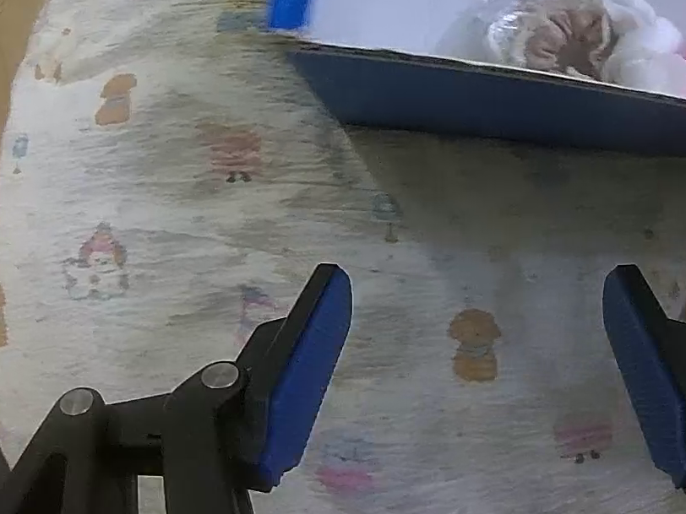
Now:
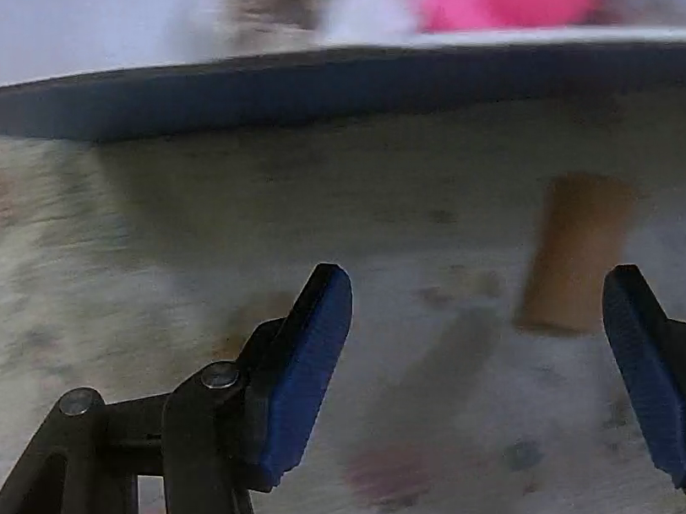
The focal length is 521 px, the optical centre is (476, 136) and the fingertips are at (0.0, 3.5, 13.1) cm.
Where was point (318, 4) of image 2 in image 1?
[598, 61]
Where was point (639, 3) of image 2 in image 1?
out of view
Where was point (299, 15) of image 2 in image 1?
[582, 65]
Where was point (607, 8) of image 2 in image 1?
out of view
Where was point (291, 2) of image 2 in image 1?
[572, 52]
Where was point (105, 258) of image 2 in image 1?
[365, 227]
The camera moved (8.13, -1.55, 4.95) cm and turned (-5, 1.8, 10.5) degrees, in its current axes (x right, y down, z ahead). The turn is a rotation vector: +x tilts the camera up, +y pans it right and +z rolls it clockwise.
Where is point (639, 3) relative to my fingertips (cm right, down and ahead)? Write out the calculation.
Match in image 1: out of view, so can't triangulate
Depth: about 15.3 cm
Right of the camera: about 5.1 cm
Down from the camera: about -4.1 cm
Offset = (right, down, depth) - fingertips = (5.1, -4.1, 15.3) - (0.0, 3.5, 13.1) = (5.1, -7.6, 2.2) cm
Between the fingers? no
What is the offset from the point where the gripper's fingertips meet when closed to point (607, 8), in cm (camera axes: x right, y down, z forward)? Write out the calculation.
Match in image 1: out of view, so can't triangulate
Depth: about 15.8 cm
Right of the camera: about 4.1 cm
Down from the camera: about -4.0 cm
Offset = (right, down, depth) - fingertips = (4.1, -4.0, 15.8) - (0.0, 3.5, 13.1) = (4.1, -7.5, 2.7) cm
Between the fingers? no
